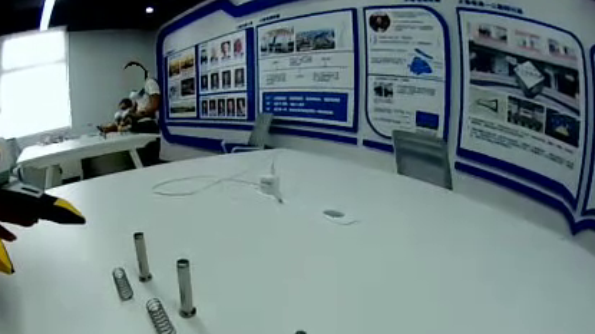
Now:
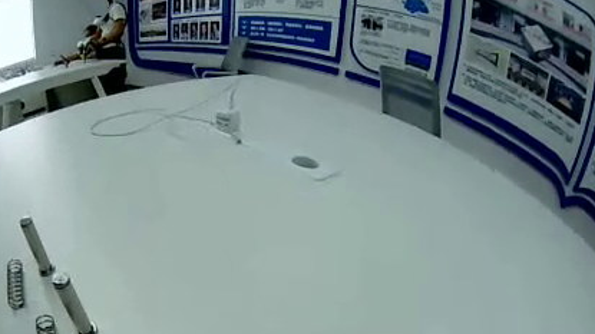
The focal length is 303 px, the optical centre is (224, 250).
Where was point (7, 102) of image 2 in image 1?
[51, 165]
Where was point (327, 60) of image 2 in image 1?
[346, 131]
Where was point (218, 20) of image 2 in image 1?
[244, 97]
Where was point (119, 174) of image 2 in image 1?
[190, 221]
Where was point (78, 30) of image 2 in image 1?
[113, 103]
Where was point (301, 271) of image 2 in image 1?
[338, 277]
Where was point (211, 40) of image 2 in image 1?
[238, 117]
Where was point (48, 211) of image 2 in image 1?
hidden
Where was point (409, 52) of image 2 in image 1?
[418, 114]
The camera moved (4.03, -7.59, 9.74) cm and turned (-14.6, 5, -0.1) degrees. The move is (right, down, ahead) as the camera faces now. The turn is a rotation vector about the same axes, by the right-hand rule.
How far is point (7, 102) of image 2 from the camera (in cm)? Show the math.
Match in image 1: (51, 165)
Lens distortion: too large to triangulate
Depth by eye ≈ 150.3 cm
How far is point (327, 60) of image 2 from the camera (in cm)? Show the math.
Match in image 1: (346, 131)
Lens distortion: too large to triangulate
Depth by eye ≈ 188.2 cm
